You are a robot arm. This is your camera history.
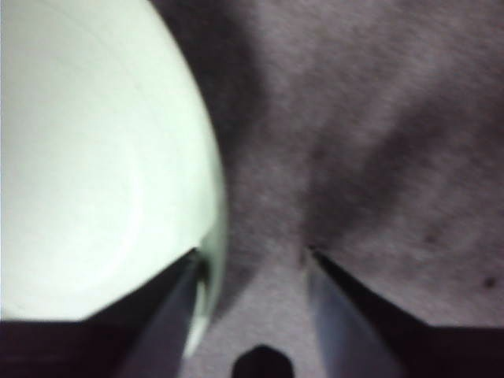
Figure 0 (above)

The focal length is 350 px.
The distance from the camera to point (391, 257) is 0.130 metres.
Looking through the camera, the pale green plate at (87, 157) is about 0.146 metres away.
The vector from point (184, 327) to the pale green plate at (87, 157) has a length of 0.081 metres.
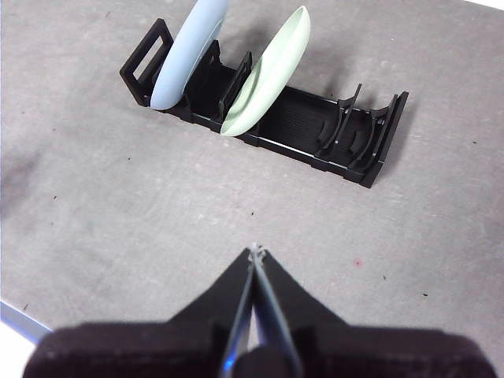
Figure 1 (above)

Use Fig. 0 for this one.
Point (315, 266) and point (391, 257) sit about 0.033 metres from each other.
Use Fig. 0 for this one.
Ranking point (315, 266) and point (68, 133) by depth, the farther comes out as point (68, 133).
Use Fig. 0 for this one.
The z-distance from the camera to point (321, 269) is 0.112 metres.
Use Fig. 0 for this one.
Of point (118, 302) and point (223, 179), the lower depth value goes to point (118, 302).
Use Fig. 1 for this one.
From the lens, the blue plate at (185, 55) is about 0.434 metres away.
